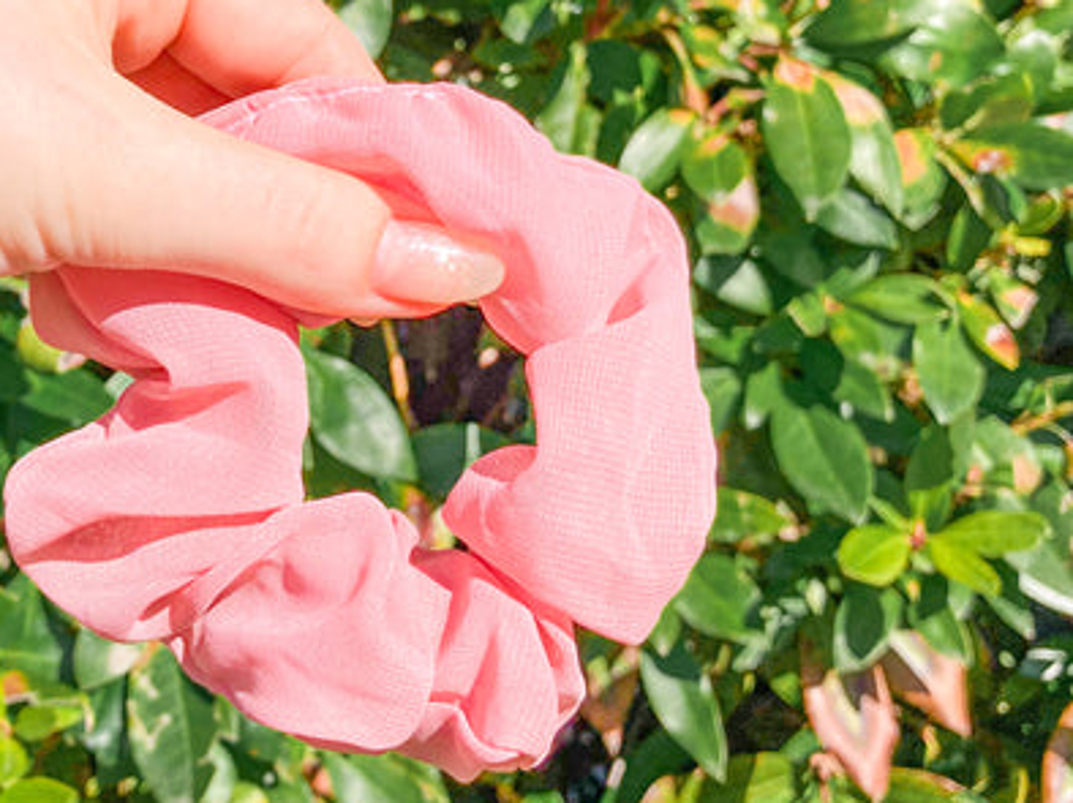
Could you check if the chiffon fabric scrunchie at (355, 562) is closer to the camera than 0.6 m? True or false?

True.

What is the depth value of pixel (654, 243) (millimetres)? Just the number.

356

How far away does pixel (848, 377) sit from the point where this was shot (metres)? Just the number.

0.469

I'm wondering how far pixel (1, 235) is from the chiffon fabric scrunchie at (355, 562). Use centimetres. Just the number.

7.3

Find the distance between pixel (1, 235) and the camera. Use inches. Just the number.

13.7

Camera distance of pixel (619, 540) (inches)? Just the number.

13.1

